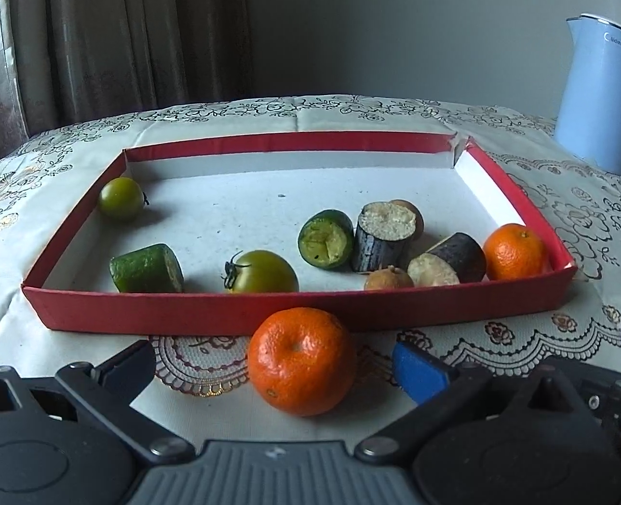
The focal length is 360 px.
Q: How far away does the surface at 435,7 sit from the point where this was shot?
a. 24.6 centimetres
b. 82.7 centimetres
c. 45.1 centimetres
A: b. 82.7 centimetres
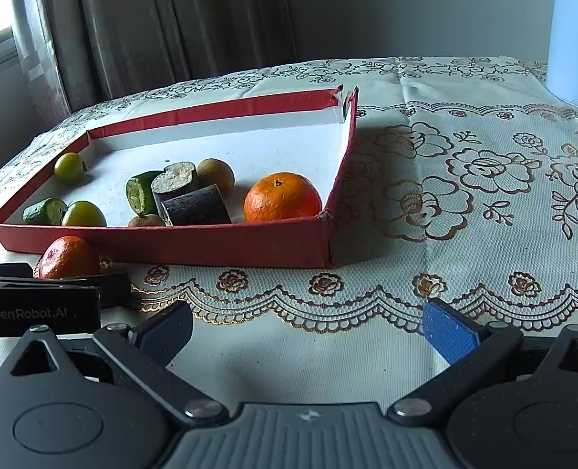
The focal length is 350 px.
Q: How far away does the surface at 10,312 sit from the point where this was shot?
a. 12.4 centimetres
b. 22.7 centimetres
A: a. 12.4 centimetres
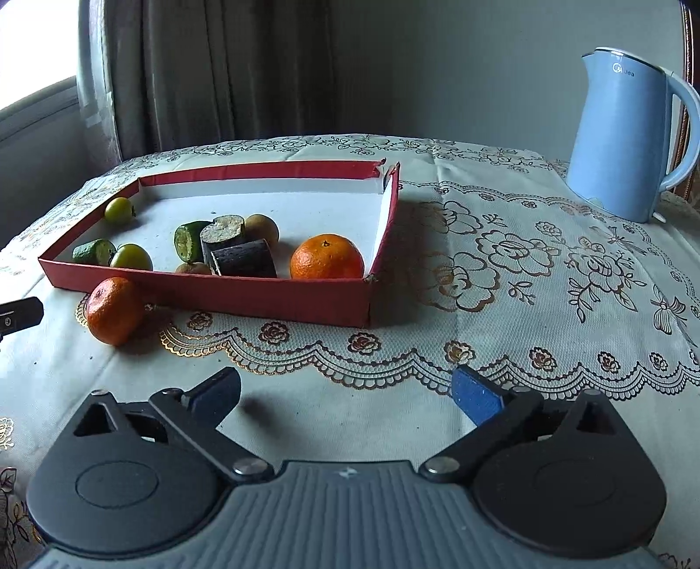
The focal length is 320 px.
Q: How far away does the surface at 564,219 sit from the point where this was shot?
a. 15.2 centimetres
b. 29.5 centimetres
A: b. 29.5 centimetres
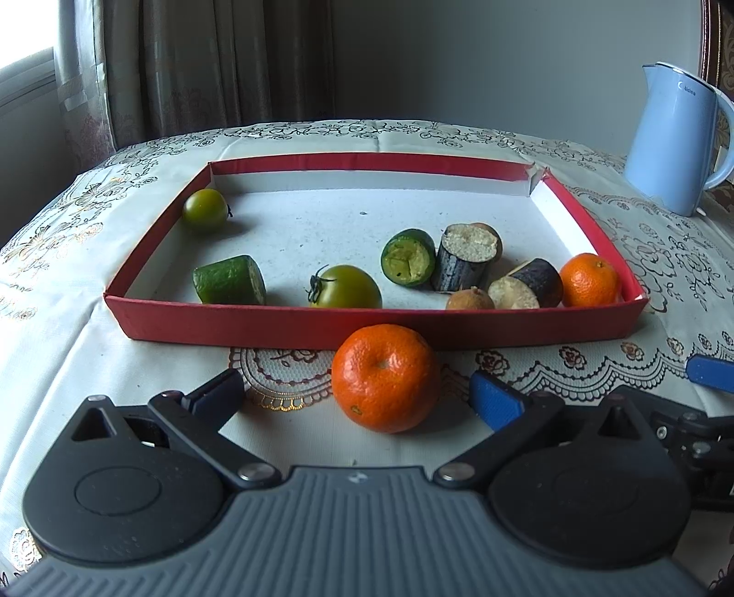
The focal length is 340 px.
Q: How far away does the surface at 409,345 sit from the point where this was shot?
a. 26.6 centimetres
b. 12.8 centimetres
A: b. 12.8 centimetres
